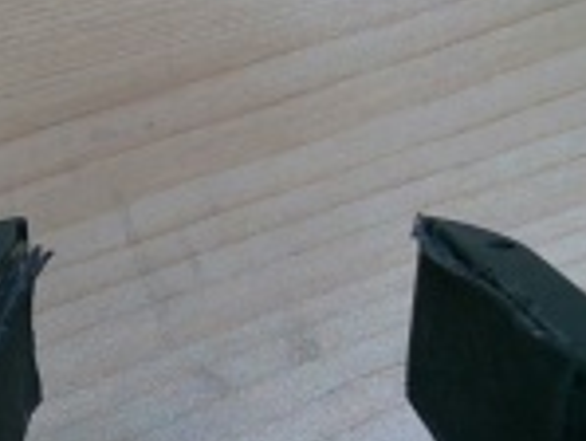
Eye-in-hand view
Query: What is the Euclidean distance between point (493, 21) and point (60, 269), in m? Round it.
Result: Approximately 0.10 metres
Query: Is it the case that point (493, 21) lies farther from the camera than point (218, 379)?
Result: Yep
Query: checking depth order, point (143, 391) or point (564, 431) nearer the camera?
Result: Point (564, 431)
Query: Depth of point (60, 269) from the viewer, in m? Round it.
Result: Approximately 0.15 metres
